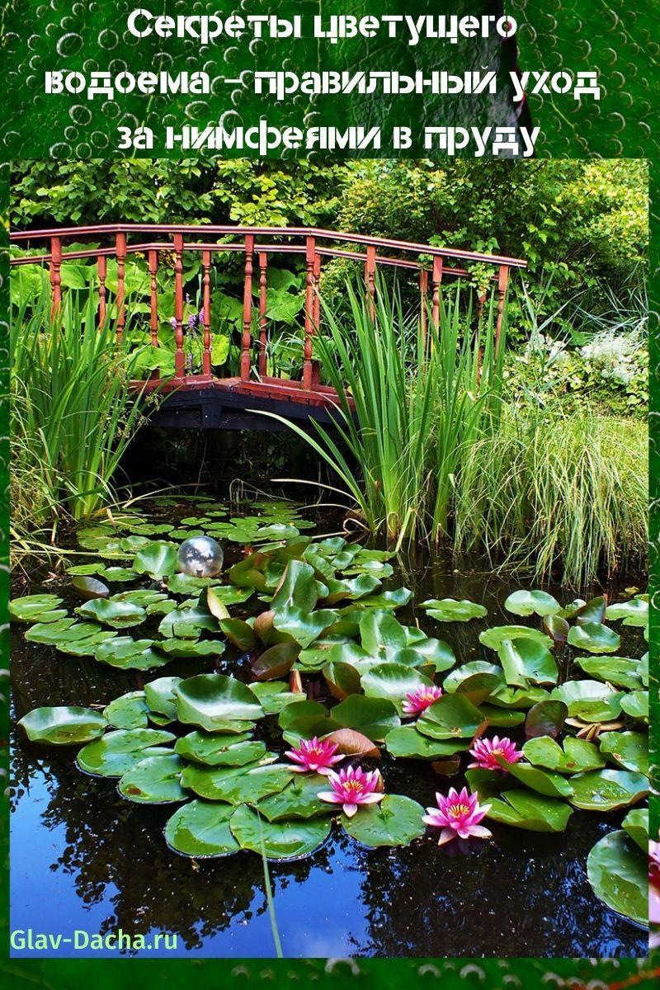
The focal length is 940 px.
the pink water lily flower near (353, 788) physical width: 0.13 m
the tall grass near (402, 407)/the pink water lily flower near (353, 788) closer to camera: the pink water lily flower
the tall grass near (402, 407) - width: 0.84 m
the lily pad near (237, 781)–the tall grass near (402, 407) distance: 2.09 m
